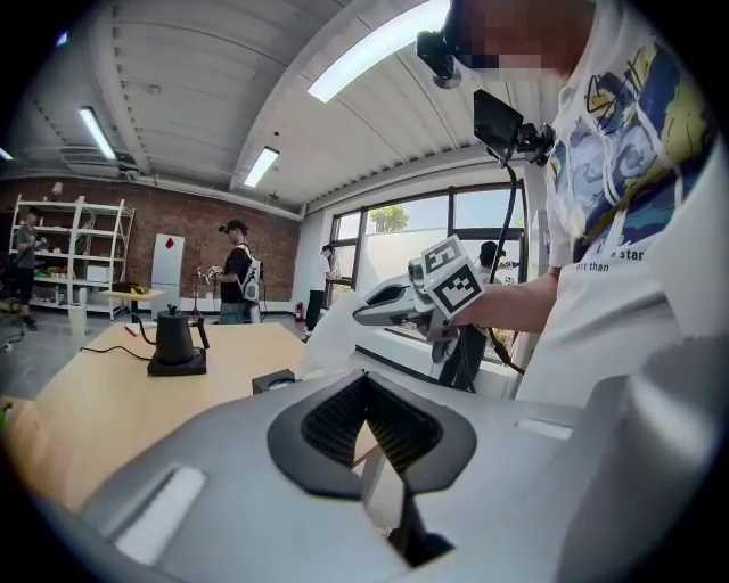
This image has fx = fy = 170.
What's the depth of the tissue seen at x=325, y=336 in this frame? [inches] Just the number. 11.3
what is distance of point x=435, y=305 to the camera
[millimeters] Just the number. 205
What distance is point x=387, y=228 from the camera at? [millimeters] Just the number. 2828
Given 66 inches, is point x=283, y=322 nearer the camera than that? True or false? False.
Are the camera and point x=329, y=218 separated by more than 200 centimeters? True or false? True.
